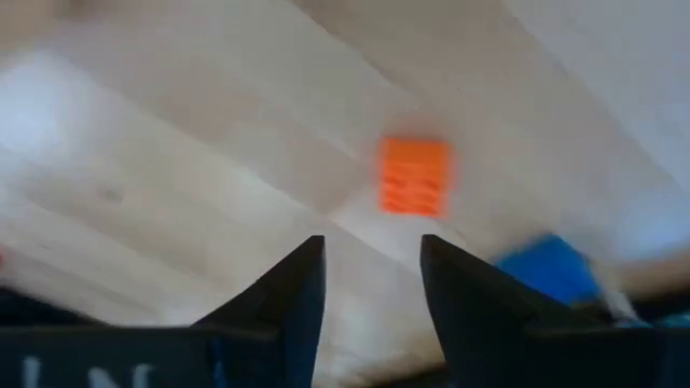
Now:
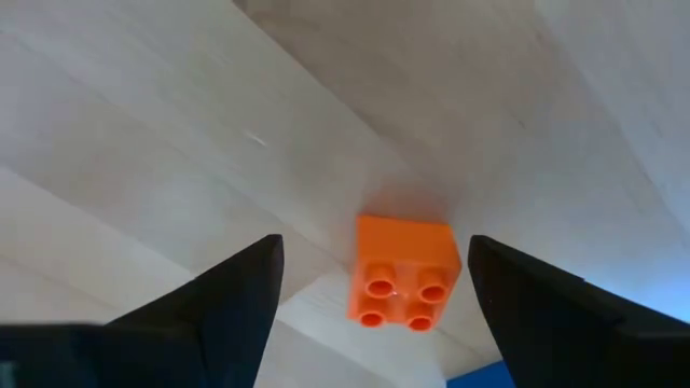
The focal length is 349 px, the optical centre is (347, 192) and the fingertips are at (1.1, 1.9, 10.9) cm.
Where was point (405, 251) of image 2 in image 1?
[415, 160]
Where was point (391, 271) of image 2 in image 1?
[406, 174]
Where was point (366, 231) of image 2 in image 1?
[388, 149]
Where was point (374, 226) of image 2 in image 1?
[393, 146]
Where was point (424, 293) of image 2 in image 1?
[428, 188]
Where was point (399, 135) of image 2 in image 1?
[406, 81]
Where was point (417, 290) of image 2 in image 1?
[424, 186]
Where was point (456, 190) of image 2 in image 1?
[445, 114]
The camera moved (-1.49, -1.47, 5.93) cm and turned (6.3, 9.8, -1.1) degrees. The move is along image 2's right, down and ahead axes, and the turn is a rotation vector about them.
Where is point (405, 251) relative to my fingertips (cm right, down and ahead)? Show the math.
Same point in image 1: (415, 160)
Lens distortion: small
Without the rotation = (415, 160) rotated by (-6.3, -9.8, 1.1) degrees = (354, 200)
Shift in x = 354 − 405 = -51 px
Pixels from centre = 354 − 347 = 7 px
Depth = (focal length × move right − pixels from centre × move ahead) / shift = (349 × (-1.49) − 7 × 5.93) / (-51) = (-520.01 − 41.51) / (-51) = -561.52 / (-51) = 11.0 cm
Right of the camera = (x − centre x) × depth / focal length = (405 − 347) × 11.0 / 349 = 1.8 cm
Down from the camera = (y − centre y) × depth / focal length = (251 − 192) × 11.0 / 349 = 1.9 cm
Offset = (right, down, depth) − fingertips = (1.8, 1.9, 11.0) − (1.1, 1.9, 10.9) = (0.7, 0.0, 0.1) cm
Between the fingers? yes
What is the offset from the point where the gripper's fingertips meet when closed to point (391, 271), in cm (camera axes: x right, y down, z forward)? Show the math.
Same point in image 1: (406, 174)
Lens distortion: small
Without the rotation = (406, 174) rotated by (-6.3, -9.8, 1.1) degrees = (346, 213)
Shift in y = 213 − 271 = -58 px
Pixels from centre = 213 − 192 = 21 px
Depth = (focal length × move down − pixels from centre × move ahead) / shift = (349 × (-1.47) − 21 × 5.93) / (-58) = (-513.03 − 124.53) / (-58) = -637.56 / (-58) = 11.0 cm
Right of the camera = (x − centre x) × depth / focal length = (391 − 347) × 11.0 / 349 = 1.4 cm
Down from the camera = (y − centre y) × depth / focal length = (271 − 192) × 11.0 / 349 = 2.5 cm
Offset = (right, down, depth) − fingertips = (1.4, 2.5, 11.0) − (1.1, 1.9, 10.9) = (0.3, 0.6, 0.1) cm
Between the fingers? yes
